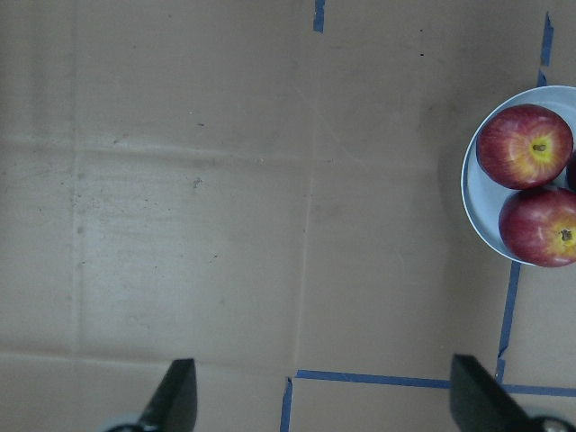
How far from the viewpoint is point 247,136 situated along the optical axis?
435mm

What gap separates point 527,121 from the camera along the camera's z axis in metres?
0.367

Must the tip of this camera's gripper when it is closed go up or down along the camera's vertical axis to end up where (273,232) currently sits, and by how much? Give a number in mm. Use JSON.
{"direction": "up", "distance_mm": 42}

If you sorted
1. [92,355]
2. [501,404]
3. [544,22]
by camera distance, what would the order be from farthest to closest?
1. [92,355]
2. [544,22]
3. [501,404]

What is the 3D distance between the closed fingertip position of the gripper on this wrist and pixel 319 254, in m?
0.292

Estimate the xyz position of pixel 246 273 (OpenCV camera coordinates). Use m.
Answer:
(-0.047, 0.060, 0.454)

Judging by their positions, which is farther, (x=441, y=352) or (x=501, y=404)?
(x=441, y=352)

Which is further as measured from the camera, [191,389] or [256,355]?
[256,355]

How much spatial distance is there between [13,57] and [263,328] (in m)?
0.385

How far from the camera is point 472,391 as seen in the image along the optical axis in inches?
5.01

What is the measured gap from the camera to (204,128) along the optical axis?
17.08 inches

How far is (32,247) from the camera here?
45.0cm

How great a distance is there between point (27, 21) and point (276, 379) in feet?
1.507

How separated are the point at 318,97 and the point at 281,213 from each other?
12.6 centimetres

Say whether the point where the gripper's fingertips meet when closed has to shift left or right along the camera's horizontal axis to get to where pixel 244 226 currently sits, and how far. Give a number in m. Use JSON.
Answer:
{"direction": "left", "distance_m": 0.060}

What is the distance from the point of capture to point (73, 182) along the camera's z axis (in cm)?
44.1

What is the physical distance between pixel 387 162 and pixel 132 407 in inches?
15.46

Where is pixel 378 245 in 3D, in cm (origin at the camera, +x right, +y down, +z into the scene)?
(9.6, 3.0, 45.0)

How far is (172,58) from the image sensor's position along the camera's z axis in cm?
42.5

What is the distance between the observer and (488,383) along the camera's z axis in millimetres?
122

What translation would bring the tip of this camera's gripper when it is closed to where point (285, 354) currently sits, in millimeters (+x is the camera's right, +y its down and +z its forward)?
(-16, 95, 305)

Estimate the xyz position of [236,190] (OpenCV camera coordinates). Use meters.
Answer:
(-0.056, -0.029, 0.442)

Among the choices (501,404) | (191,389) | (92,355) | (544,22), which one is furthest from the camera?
(92,355)

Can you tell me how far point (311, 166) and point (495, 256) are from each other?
0.725ft

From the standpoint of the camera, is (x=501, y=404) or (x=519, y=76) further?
(x=519, y=76)

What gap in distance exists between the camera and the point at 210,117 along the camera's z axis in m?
0.432

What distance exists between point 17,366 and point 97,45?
362 mm
